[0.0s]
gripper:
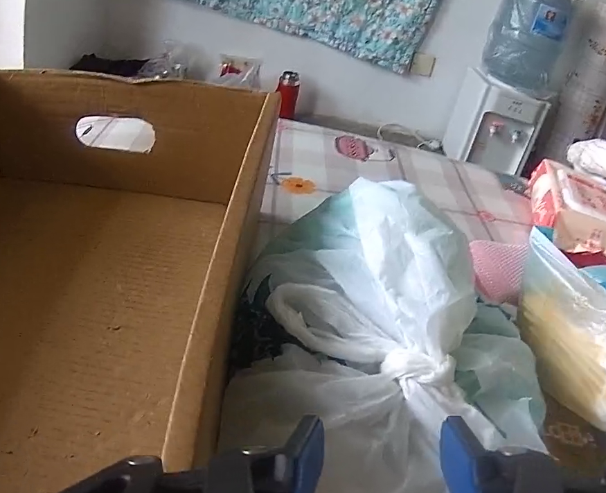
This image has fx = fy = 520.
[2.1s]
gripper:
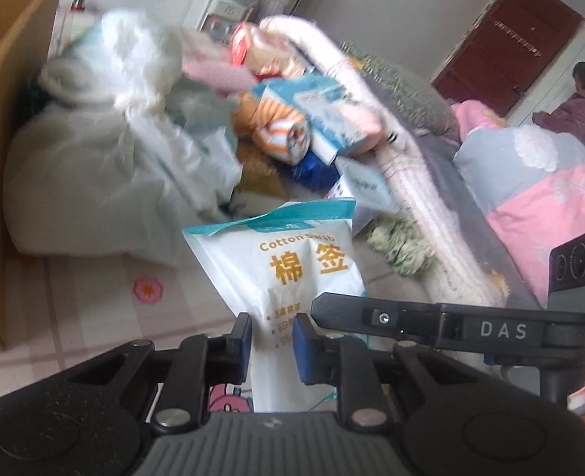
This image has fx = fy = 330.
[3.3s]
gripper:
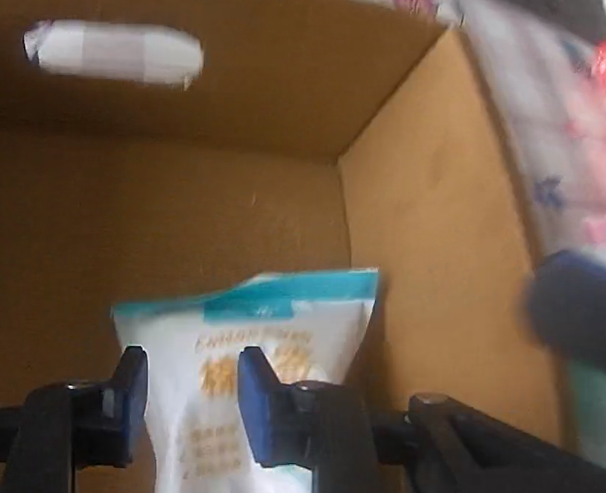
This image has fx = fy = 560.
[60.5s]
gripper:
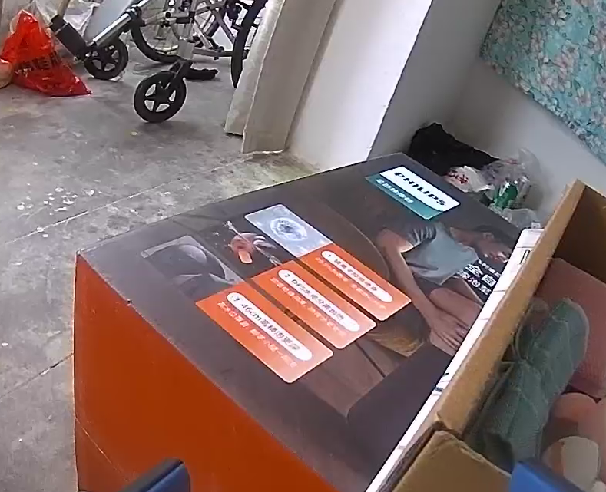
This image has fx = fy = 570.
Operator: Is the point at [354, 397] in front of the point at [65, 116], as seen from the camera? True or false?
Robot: True
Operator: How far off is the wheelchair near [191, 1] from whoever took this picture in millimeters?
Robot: 1582mm
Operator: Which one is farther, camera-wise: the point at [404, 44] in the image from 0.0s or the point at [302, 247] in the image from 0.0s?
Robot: The point at [404, 44] in the image from 0.0s
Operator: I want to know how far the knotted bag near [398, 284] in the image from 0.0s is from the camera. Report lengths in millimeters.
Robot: 256mm
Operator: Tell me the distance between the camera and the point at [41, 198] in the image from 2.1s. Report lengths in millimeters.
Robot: 147mm
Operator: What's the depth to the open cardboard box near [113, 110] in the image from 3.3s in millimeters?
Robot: 258mm
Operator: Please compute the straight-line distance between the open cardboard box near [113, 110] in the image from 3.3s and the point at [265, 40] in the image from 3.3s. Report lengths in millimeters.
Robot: 84mm
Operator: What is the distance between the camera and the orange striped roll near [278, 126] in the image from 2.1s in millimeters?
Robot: 325mm
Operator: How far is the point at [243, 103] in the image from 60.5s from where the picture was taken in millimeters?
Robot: 1674mm
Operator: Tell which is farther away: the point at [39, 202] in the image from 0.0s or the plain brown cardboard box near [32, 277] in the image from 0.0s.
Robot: The point at [39, 202] in the image from 0.0s
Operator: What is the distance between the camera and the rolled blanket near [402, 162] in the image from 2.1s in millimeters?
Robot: 453mm
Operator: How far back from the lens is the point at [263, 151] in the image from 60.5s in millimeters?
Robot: 1731mm
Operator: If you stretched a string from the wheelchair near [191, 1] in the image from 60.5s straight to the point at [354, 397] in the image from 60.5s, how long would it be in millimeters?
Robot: 1496mm
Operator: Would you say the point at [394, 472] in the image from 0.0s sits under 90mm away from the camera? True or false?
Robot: False
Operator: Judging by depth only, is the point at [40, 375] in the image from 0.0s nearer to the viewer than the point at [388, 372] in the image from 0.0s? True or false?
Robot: False
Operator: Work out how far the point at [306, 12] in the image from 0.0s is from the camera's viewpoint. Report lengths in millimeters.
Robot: 1751mm
